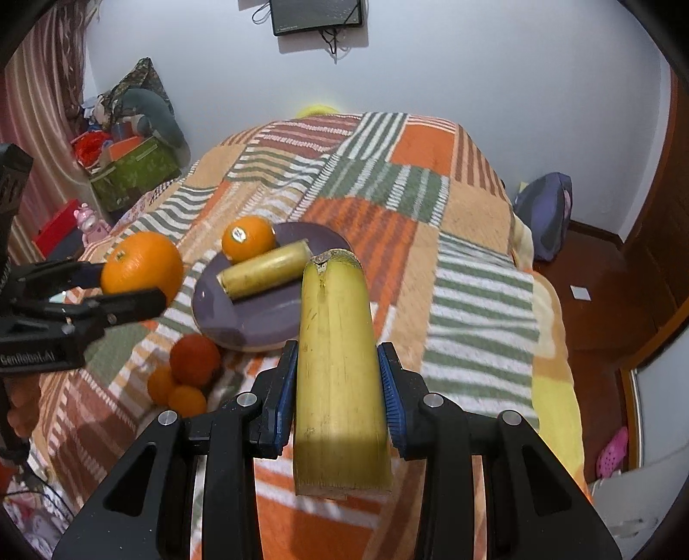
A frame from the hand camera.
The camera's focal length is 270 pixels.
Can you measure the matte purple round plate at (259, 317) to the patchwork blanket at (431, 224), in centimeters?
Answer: 27.6
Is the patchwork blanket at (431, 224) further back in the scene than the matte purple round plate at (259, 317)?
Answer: yes
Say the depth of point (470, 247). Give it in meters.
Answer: 0.349
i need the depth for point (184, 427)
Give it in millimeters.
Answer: 64
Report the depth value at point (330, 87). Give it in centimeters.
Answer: 100.2
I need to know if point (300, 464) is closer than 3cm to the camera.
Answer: no
